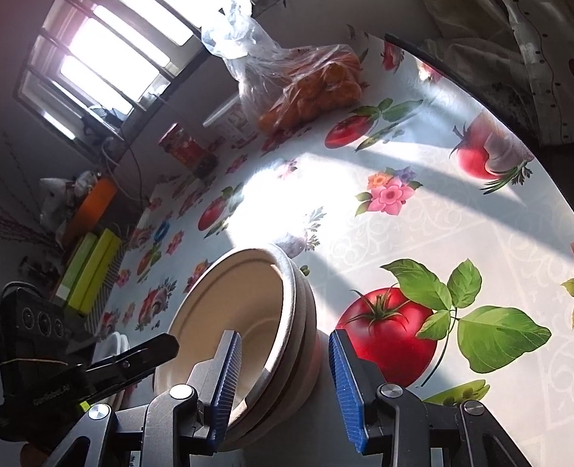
What's the distance to point 375,130 from the camera position?
1: 61 cm 2: 29 cm
2
Do you think point 514,283 or point 68,147 is closer to the camera?
1: point 68,147 2: point 514,283
2
Is it the case that point 436,378 lies farther from the camera than point 299,153?
1: No 2: Yes
1
what depth is point 138,386 at
1: 30 cm 2: 42 cm
1
What's the distance to point 185,208 from the camera position?
1: 117 cm 2: 58 cm
2
